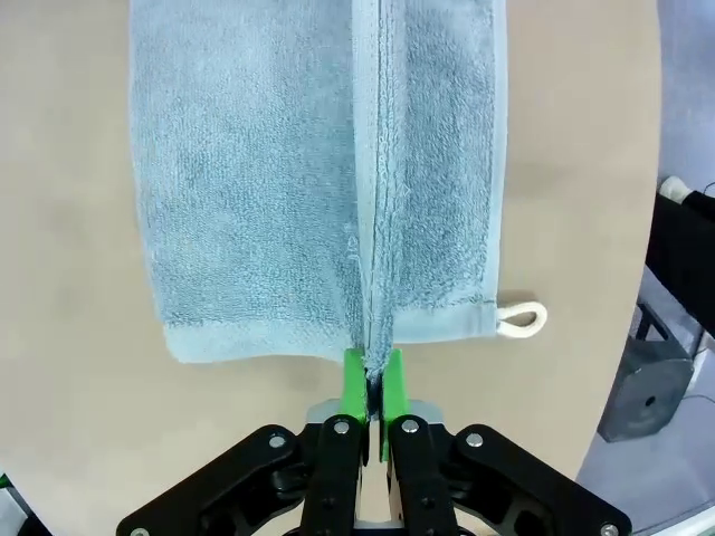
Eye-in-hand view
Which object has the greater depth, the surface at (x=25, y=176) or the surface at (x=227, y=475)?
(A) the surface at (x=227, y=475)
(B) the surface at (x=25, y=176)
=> (B)
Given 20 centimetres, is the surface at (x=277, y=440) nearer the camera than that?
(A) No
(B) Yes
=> (B)
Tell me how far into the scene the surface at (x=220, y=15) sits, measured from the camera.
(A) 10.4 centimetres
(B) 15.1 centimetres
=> (B)
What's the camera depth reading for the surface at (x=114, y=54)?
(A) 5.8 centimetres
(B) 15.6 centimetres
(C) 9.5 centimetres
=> (B)
